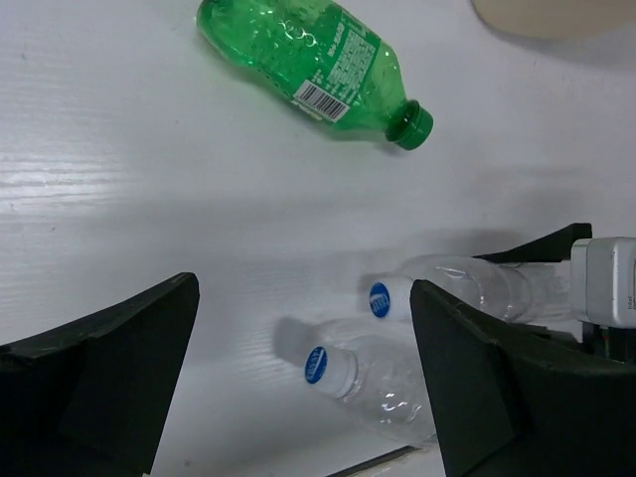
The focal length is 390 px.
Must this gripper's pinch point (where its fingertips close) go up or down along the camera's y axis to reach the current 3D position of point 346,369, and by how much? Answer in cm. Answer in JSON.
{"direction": "down", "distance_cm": 6.5}

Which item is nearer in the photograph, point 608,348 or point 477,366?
point 477,366

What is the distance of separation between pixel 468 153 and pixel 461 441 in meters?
0.293

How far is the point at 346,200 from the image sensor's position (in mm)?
289

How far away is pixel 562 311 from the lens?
0.304 meters

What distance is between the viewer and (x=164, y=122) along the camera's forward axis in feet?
0.751

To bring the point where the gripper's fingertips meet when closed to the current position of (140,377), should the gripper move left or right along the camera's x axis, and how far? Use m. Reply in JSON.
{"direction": "left", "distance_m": 0.042}

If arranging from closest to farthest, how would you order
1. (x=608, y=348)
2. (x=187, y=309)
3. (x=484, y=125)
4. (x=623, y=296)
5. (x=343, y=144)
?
(x=187, y=309) < (x=623, y=296) < (x=608, y=348) < (x=343, y=144) < (x=484, y=125)

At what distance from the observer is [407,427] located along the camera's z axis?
32.5 centimetres

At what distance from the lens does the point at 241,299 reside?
258 millimetres

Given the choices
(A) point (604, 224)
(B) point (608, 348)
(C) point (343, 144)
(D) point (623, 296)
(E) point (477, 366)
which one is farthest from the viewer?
(A) point (604, 224)

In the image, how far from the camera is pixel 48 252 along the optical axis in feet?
0.680

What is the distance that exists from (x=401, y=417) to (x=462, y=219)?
0.177m

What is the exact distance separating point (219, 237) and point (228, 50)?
109mm

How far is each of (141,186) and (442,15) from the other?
27.4 centimetres

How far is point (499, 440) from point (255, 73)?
0.241m

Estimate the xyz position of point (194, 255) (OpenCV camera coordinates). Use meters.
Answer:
(-0.077, 0.009, 0.242)

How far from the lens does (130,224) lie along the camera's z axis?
22.5 cm

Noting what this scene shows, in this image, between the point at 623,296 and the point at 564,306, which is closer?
the point at 623,296

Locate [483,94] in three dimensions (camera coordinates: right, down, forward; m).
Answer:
(0.148, -0.132, 0.346)

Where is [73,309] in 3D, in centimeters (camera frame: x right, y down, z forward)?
(-13.6, 3.7, 21.4)

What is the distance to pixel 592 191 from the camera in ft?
1.424

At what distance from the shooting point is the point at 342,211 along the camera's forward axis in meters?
0.288

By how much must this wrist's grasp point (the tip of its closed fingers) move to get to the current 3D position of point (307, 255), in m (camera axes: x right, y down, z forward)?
(-0.001, -0.007, 0.128)

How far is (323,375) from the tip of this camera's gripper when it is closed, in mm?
115

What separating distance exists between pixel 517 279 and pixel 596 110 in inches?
10.74

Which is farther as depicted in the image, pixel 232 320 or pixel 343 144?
pixel 343 144
